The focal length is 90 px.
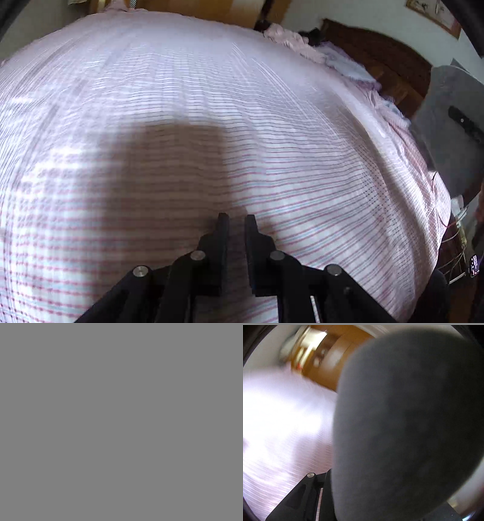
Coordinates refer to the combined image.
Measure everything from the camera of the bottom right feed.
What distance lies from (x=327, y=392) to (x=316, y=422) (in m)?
0.832

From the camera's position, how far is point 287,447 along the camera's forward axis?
0.736 ft

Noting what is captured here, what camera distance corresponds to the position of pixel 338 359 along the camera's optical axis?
2.427m

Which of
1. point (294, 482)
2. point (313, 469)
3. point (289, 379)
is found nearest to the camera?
point (294, 482)

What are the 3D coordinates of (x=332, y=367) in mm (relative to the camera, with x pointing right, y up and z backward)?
(-998, 1956, -2531)

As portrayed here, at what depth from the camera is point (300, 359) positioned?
2175mm

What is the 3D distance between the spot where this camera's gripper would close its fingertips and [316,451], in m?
0.251

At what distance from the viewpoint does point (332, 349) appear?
7.299ft

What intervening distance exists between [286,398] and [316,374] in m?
2.870

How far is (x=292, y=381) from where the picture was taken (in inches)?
28.95

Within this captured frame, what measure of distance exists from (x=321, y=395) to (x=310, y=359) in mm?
2880

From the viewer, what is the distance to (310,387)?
3.002 ft

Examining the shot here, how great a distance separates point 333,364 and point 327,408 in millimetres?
2720

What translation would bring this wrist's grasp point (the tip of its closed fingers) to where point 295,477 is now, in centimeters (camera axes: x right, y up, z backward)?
(-18.7, -10.1, -4.7)

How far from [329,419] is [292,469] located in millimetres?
410

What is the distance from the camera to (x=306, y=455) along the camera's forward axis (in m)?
0.261

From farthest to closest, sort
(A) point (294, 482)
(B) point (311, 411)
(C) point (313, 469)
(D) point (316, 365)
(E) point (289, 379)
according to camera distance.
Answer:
(D) point (316, 365) > (E) point (289, 379) > (B) point (311, 411) > (C) point (313, 469) > (A) point (294, 482)

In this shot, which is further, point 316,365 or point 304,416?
point 316,365

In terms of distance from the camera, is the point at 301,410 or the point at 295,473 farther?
the point at 301,410

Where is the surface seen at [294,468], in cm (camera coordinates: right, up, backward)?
(-19.9, -11.9, -19.4)

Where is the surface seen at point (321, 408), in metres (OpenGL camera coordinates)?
(-0.304, 0.131, -0.618)

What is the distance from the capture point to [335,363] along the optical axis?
2.478 m

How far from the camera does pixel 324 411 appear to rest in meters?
0.625

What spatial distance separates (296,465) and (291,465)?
1.6 cm

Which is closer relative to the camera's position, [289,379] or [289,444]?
[289,444]

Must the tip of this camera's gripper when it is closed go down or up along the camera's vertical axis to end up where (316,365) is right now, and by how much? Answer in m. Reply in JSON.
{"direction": "up", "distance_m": 2.153}
